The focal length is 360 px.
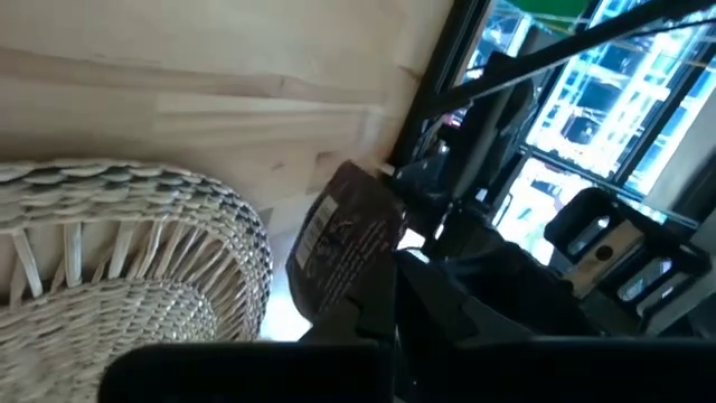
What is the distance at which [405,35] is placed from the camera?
35.0cm

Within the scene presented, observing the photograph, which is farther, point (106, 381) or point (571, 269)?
point (571, 269)

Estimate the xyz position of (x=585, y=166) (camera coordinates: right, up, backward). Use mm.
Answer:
(1931, 333, -3214)

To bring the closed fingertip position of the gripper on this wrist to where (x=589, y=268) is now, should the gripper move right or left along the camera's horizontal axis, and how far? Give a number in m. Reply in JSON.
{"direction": "right", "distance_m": 0.082}

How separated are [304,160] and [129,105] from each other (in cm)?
15.7

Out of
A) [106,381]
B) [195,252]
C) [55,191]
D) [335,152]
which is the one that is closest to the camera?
[106,381]

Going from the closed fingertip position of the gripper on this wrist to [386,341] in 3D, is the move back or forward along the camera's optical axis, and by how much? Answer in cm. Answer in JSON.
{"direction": "back", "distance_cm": 5.0}

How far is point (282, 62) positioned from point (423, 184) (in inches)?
14.31

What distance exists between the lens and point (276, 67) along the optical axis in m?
0.220

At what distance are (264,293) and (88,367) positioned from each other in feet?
0.515

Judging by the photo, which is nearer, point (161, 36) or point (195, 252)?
point (161, 36)

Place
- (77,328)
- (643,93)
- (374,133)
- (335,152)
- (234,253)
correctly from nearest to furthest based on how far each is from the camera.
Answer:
(77,328) < (234,253) < (335,152) < (374,133) < (643,93)

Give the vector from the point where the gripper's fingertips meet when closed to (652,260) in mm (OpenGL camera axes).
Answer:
(102, -3, -33)

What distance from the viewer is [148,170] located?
0.548ft

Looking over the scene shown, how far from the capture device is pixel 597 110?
3129mm

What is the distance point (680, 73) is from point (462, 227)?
11.546 feet

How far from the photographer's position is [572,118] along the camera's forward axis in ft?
10.531

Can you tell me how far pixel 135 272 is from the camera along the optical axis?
0.630ft

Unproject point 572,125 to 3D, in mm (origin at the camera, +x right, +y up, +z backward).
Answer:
(1815, 687, -3218)

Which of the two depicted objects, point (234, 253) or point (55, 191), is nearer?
point (55, 191)

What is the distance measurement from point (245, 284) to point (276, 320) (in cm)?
14.3

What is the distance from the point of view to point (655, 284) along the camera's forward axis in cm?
14.0

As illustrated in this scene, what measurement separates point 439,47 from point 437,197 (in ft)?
0.606

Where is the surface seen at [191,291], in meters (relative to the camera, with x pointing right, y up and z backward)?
(-0.115, -0.058, -0.242)

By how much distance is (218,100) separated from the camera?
19.2 centimetres

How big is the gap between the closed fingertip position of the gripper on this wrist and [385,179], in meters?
0.405

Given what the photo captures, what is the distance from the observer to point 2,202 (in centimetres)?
12.5
